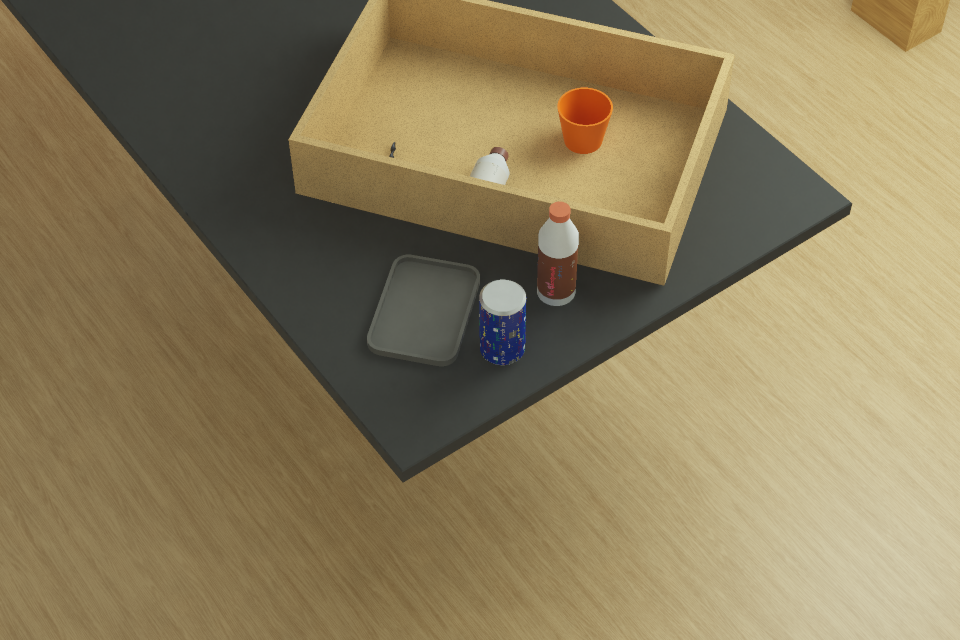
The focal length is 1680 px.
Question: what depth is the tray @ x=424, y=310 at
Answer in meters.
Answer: approximately 2.49m

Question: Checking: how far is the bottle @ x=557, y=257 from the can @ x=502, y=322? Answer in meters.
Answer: approximately 0.14m

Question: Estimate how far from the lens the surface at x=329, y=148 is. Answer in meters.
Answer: approximately 2.54m

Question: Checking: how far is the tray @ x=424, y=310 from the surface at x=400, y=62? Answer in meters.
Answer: approximately 0.54m

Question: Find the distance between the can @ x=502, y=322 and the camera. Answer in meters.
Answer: approximately 2.35m

